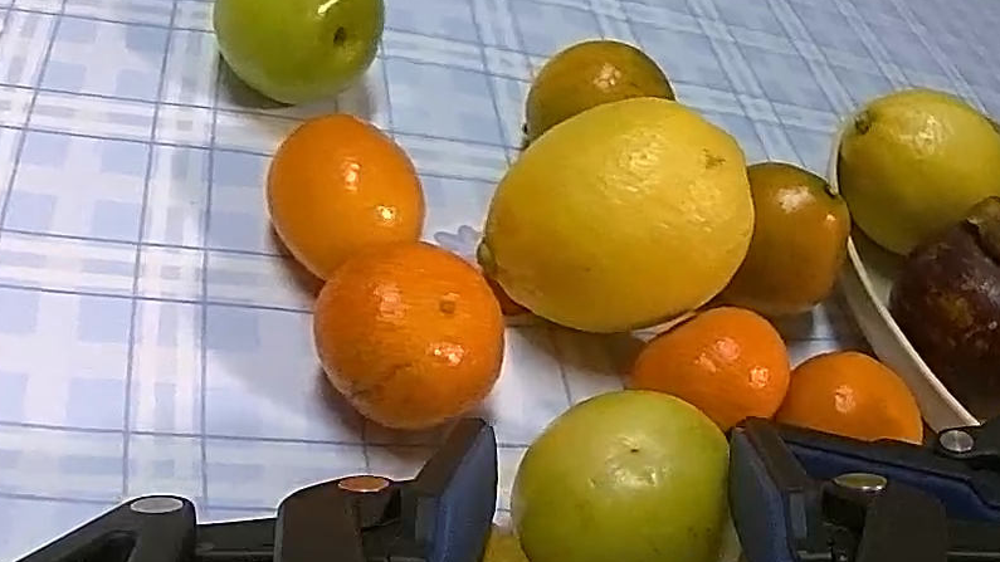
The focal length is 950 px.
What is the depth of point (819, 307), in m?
0.287
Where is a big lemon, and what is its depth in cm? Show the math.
Location: (619, 214)
Edges: (488, 248), (750, 186)
Size in the image = sqrt((750 - 488)**2 + (248 - 186)**2) = 269 px
Real size ~ 6.3 cm
Distance from the camera = focal length * real size / size in the image = 950 * 6.3 / 269 = 22.2 cm
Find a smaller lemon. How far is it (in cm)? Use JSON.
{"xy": [921, 170], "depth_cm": 28.2}
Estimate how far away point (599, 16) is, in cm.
36.2
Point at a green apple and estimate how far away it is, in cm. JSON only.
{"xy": [298, 15], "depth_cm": 22.9}
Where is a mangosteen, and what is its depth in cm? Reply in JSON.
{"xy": [990, 314], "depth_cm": 24.2}
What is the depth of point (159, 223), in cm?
21.0
